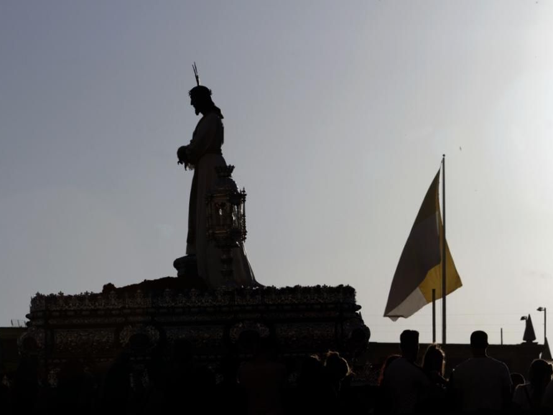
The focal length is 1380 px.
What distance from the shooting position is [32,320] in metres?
25.4

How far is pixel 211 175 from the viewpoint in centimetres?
3066

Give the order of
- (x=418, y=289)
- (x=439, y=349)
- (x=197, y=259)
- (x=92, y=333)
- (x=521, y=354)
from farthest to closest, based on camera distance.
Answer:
1. (x=521, y=354)
2. (x=418, y=289)
3. (x=197, y=259)
4. (x=92, y=333)
5. (x=439, y=349)

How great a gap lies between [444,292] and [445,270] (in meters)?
0.57

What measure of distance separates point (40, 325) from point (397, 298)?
12.0m

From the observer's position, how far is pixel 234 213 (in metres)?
28.9

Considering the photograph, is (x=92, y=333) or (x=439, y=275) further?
(x=439, y=275)

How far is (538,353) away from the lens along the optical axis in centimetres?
5171

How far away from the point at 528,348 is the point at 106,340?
95.9 ft

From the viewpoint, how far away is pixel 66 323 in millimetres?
25145

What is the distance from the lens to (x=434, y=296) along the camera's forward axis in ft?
116

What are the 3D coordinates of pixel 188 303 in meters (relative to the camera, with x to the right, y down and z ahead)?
(-1.59, 1.75, 25.10)

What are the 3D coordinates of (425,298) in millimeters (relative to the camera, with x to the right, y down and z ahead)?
(3798, 2320, 35308)

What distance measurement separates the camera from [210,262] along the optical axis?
1150 inches

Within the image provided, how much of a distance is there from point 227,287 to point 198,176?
5030 mm

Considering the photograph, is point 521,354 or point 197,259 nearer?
point 197,259

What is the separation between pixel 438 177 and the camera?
38714mm

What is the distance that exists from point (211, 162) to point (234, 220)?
2502 millimetres

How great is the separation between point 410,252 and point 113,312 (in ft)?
41.2

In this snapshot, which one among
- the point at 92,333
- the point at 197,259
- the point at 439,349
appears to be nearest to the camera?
the point at 439,349

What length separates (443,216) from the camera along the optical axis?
1468 inches

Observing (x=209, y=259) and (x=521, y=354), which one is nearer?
(x=209, y=259)

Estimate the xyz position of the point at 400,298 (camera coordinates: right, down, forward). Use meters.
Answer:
(3.11, 2.29, 34.78)
